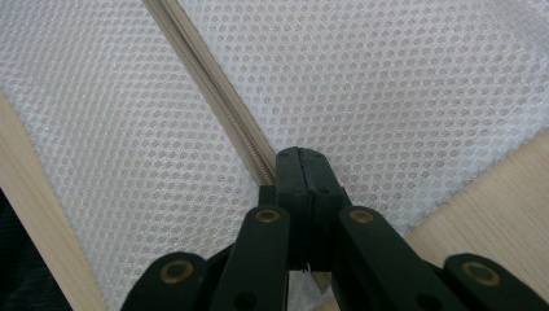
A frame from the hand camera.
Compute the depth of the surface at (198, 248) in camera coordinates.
about 10.9 cm
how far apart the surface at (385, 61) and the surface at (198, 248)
about 10.4 cm
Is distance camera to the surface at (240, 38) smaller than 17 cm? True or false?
true
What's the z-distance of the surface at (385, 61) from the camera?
about 11.3 cm
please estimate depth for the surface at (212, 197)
about 11.4 cm
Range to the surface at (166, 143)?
about 11.8 cm
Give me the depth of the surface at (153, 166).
about 11.7 cm
